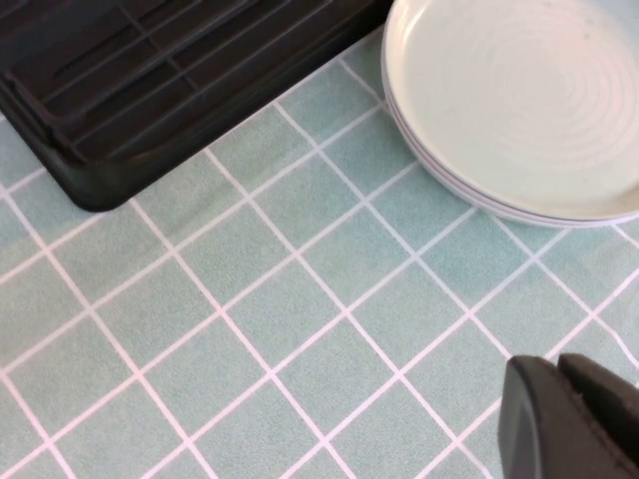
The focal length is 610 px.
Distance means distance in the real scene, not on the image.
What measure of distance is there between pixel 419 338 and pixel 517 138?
13.3 centimetres

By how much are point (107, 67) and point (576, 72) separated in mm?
282

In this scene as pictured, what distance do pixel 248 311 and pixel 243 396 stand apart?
0.044 metres

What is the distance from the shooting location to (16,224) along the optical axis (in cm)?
32.9

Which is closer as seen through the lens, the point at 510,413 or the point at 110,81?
the point at 510,413

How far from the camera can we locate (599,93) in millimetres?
373

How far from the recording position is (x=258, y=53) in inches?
14.03

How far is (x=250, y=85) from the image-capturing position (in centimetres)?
35.1

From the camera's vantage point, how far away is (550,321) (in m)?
0.330

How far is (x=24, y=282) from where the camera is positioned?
0.318 m

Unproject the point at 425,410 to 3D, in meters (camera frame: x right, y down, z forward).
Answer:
(0.052, 0.084, 0.308)

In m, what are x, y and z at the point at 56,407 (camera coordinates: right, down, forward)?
(-0.128, 0.079, 0.296)

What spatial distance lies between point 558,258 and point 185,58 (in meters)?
0.244

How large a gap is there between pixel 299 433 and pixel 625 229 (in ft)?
0.722

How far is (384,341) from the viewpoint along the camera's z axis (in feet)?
1.048

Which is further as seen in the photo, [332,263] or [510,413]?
[332,263]

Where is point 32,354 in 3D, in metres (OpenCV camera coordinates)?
(-0.144, 0.055, 0.305)

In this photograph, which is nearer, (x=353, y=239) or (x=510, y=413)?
(x=510, y=413)

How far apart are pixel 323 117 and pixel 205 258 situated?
11.3 cm

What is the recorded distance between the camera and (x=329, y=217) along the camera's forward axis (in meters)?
0.343

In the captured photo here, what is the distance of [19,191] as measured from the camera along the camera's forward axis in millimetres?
337
